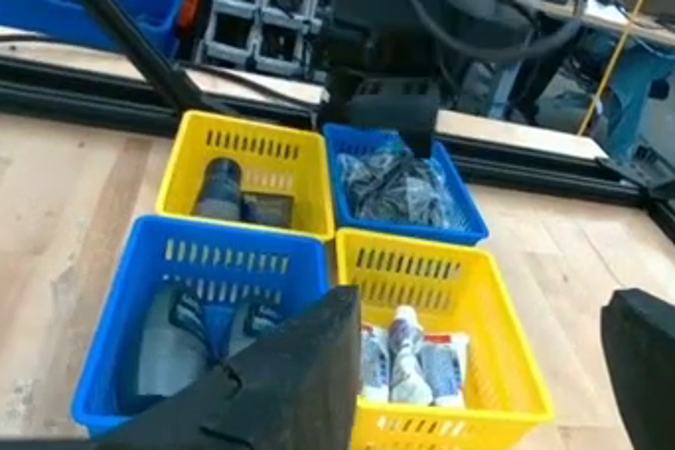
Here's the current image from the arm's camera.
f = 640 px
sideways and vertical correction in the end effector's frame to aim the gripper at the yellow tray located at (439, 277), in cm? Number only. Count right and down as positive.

[0.4, 15.3]

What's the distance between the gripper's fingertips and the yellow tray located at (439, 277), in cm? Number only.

34.5

